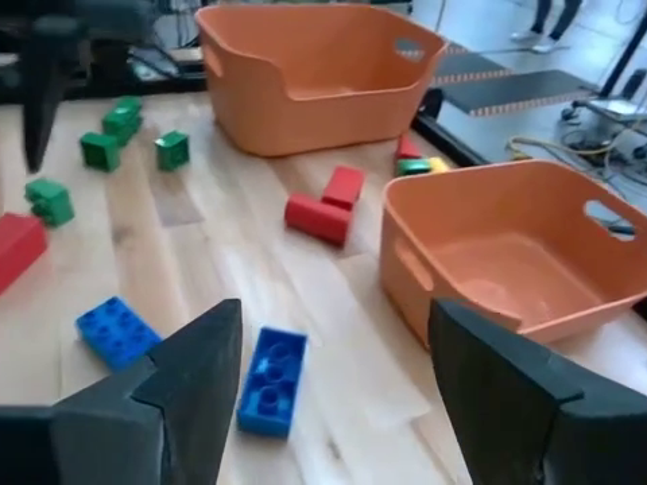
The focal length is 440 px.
Q1. What's the camera-distance offset of point (294, 332) beyond the blue brick at (274, 377)?
[A] 3.4 inches
[B] 2.1 inches
[C] 9.0 inches
[D] 5.6 inches
A1. B

